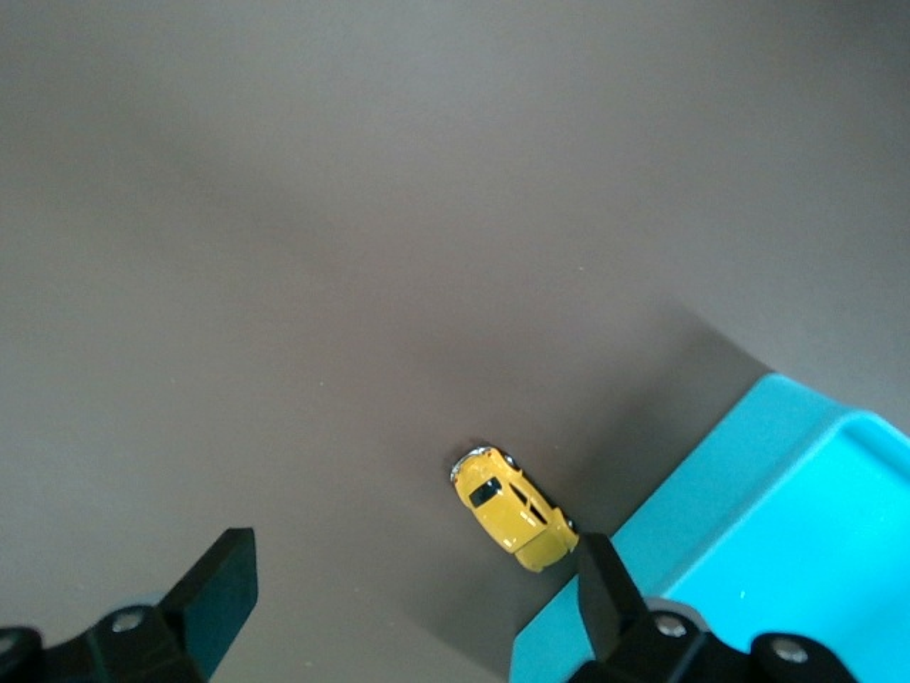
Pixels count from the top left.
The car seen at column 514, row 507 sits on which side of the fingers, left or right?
right
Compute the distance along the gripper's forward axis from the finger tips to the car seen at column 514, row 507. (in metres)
0.215
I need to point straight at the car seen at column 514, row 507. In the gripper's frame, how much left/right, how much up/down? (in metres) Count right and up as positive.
0.052, -0.081
